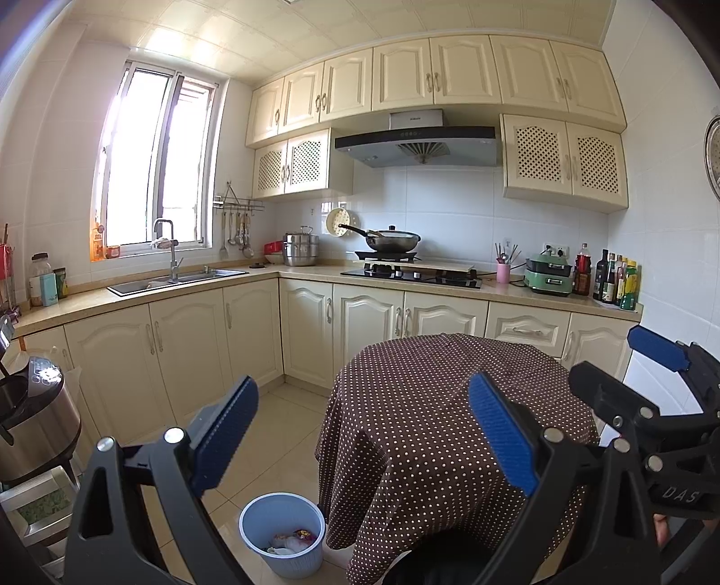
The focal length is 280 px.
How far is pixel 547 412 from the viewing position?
1.311ft

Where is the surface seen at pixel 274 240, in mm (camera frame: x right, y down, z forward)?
(-773, -521, 2303)

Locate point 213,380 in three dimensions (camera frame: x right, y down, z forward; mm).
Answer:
(-798, 430, 1291)

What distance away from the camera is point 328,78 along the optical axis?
141.8cm

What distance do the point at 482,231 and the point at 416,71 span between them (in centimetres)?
107.8

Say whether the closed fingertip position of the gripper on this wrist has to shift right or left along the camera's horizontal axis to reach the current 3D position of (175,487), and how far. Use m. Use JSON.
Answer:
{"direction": "left", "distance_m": 0.052}

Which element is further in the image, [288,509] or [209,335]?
[209,335]

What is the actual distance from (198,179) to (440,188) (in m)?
1.763

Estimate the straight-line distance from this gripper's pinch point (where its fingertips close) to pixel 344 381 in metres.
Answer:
0.450

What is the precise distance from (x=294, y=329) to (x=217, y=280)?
603 millimetres

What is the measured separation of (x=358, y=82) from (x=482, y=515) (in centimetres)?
201.3

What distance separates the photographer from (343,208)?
6.607 feet

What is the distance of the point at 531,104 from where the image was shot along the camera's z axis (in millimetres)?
951

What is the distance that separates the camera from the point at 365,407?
1.518ft

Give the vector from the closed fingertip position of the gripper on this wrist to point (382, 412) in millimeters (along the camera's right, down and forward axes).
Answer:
(34, 157, 318)

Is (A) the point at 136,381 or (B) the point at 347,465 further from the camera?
(A) the point at 136,381

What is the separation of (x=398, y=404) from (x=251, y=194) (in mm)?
2112

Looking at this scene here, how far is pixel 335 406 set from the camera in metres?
0.532

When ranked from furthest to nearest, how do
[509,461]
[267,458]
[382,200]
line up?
[382,200], [267,458], [509,461]

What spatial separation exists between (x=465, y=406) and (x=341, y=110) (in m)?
1.717

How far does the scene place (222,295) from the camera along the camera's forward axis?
130.6 centimetres

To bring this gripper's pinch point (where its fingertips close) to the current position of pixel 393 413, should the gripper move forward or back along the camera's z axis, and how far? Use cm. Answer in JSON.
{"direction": "forward", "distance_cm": 31.5}

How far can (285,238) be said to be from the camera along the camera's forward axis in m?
1.944

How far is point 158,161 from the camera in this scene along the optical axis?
1294 millimetres

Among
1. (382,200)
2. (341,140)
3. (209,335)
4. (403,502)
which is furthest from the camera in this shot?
(382,200)

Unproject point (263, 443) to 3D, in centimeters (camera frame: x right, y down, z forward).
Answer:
(-50.8, 73.4, 122.6)

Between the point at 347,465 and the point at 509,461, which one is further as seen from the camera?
the point at 347,465
